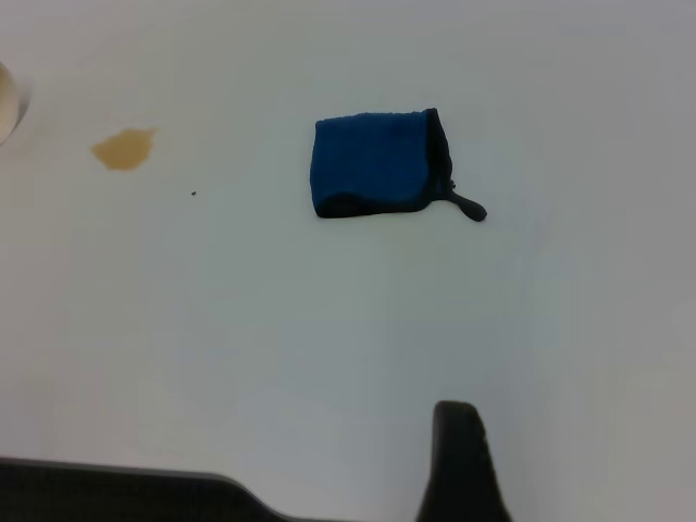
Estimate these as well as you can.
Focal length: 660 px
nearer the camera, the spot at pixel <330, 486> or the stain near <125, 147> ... the spot at pixel <330, 486>
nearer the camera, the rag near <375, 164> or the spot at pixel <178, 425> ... the spot at pixel <178, 425>
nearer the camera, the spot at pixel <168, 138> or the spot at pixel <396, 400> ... the spot at pixel <396, 400>
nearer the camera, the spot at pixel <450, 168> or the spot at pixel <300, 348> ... the spot at pixel <300, 348>
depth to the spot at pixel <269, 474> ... 0.471 metres
